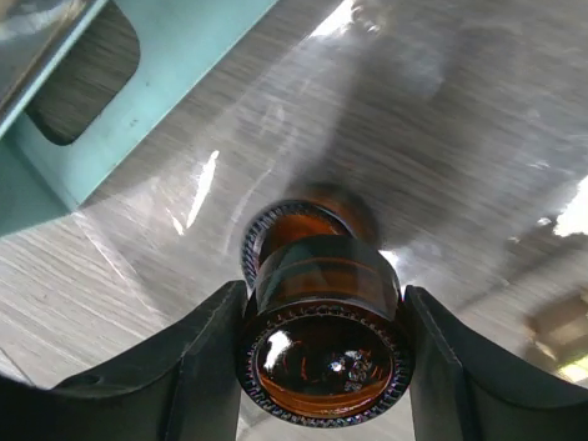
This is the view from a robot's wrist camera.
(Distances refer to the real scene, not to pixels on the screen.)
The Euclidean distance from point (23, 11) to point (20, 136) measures 143 mm.
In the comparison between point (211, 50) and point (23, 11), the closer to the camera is point (23, 11).
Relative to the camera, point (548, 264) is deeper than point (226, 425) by 67 mm.
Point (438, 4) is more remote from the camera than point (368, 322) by 49 mm.
